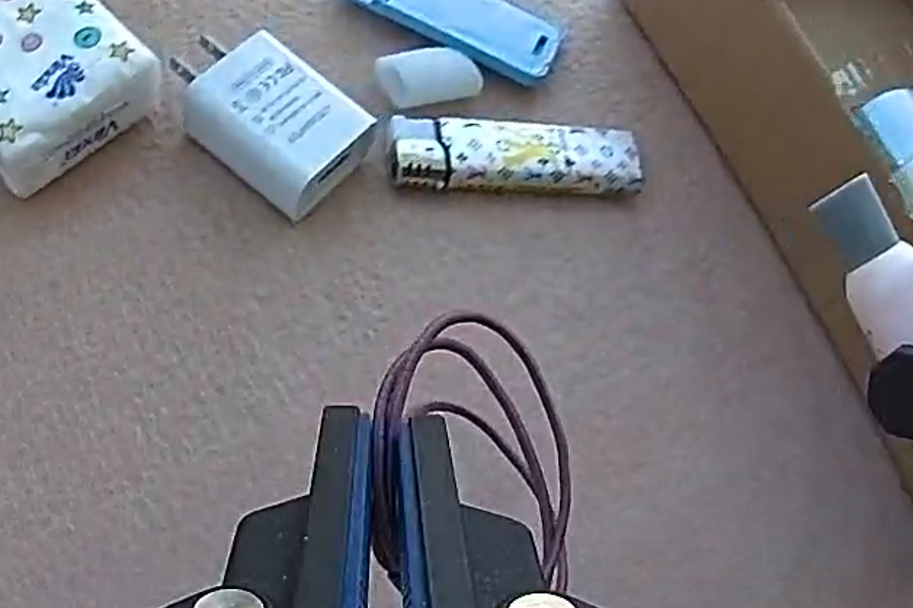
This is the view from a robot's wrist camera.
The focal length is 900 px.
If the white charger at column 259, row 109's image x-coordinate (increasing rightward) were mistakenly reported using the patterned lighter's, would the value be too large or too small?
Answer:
Too large.
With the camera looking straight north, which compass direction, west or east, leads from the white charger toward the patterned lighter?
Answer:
East.
